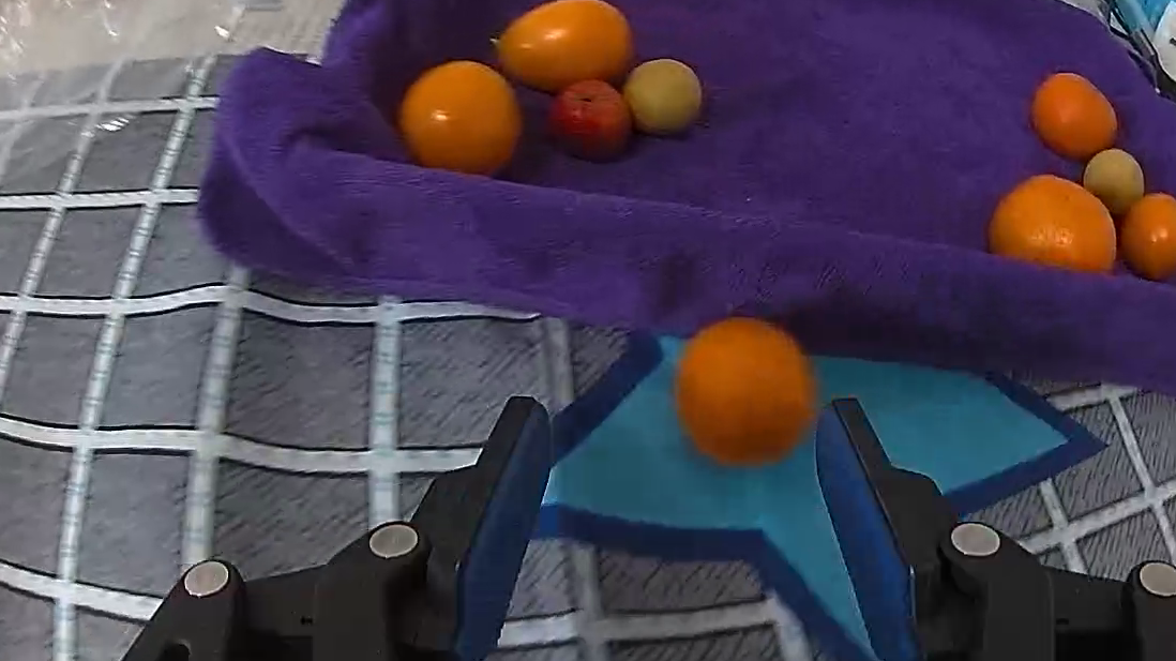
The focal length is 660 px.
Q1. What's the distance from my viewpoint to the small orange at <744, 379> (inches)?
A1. 5.2 in

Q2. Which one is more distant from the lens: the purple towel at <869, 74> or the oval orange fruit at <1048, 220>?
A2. the purple towel

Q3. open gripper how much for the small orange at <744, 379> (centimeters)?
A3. 3.0 cm

